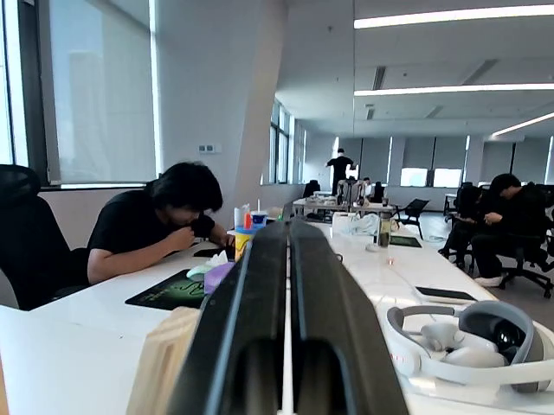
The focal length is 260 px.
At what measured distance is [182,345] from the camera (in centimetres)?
15.2

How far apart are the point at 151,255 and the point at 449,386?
919 mm

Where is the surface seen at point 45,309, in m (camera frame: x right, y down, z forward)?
(-0.565, 0.213, 0.626)

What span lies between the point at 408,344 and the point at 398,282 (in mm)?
480

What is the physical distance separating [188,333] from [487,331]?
605 mm

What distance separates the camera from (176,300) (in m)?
0.702

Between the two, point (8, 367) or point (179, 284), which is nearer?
point (8, 367)

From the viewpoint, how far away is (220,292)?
6.5cm

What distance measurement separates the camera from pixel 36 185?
1.153 metres

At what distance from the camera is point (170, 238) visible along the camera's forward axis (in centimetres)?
101.8

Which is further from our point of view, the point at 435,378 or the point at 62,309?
the point at 62,309

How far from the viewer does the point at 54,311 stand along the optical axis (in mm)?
618

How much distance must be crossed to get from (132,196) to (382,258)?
106.0 cm

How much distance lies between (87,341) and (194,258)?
563 mm

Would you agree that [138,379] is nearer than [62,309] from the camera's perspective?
Yes

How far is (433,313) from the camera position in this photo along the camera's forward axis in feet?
1.835

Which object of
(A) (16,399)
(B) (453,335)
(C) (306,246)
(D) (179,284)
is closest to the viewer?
(C) (306,246)

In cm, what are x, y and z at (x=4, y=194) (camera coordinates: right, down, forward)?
(-107.4, -9.7, 100.7)

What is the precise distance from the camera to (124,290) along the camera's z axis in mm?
754

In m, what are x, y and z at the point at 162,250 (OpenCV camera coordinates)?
(-0.444, 0.113, 0.981)

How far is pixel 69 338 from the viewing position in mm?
517

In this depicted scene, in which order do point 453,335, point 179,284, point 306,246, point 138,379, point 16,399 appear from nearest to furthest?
point 306,246, point 138,379, point 16,399, point 453,335, point 179,284

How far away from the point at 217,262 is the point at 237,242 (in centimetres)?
29.5
